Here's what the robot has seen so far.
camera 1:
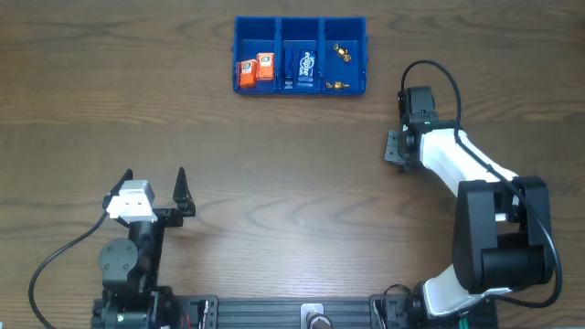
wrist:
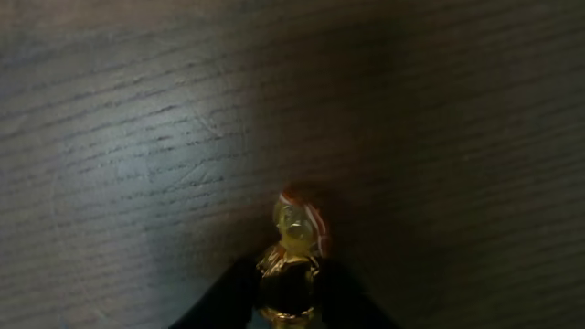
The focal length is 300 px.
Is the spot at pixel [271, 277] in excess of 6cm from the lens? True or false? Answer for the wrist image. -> true
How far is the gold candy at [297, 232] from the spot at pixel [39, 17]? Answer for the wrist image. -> My estimate is 9.3cm.
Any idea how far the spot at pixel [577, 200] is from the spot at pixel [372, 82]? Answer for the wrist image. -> My estimate is 8.4cm.
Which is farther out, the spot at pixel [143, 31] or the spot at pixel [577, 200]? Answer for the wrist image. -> Looks like the spot at pixel [577, 200].
